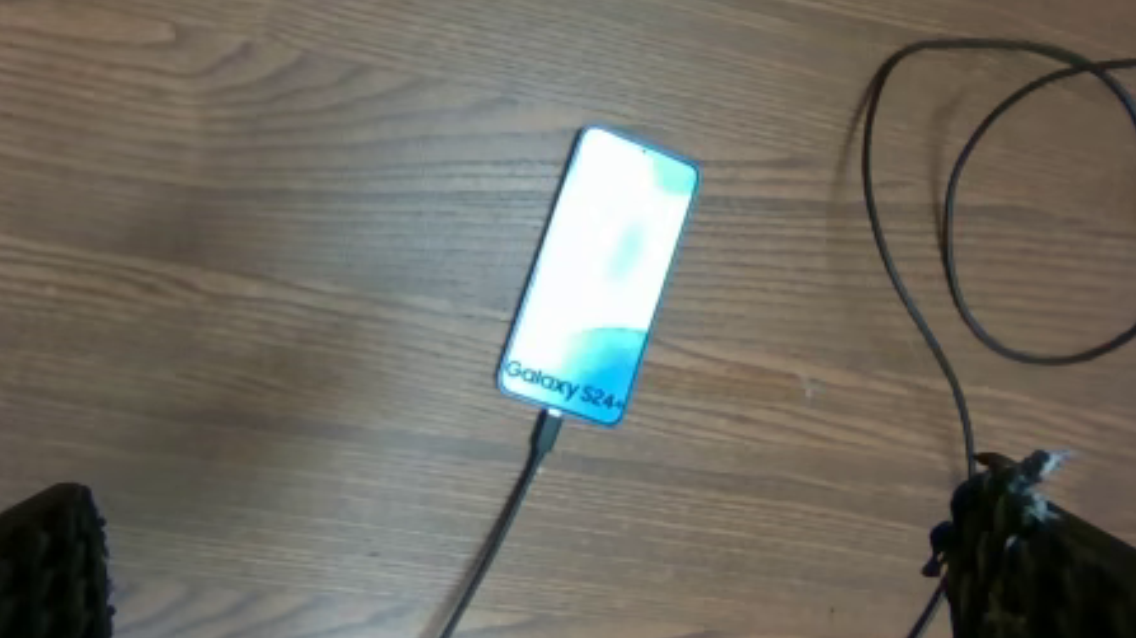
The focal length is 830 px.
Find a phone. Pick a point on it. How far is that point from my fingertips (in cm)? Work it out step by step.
Where the fingertips would meet: pixel (494, 531), depth: about 9.5 cm
Phone: pixel (570, 362), depth: about 45.9 cm
Forward = object depth - fingertip depth = 45.9 - 9.5 = 36.4 cm
Right of the fingertips: about 3.9 cm
Down from the fingertips: about 3.5 cm
Straight-line distance = sqrt(forward^2 + right^2 + down^2) = sqrt(36.4^2 + 3.9^2 + 3.5^2) = 36.8 cm
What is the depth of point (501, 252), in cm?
46.2
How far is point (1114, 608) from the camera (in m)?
0.071
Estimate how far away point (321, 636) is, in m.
0.434
